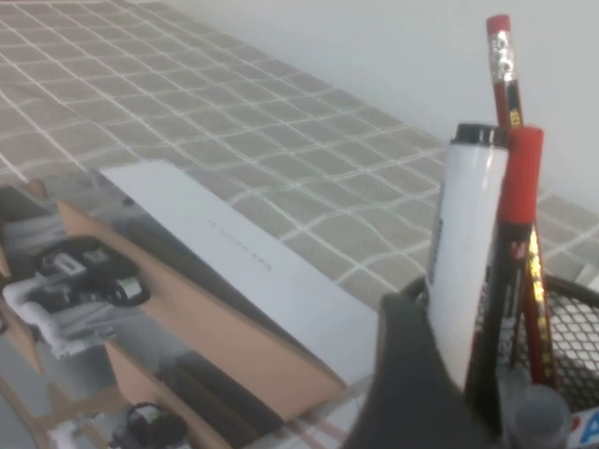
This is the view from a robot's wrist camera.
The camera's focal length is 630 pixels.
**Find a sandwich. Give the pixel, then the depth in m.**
not in the image

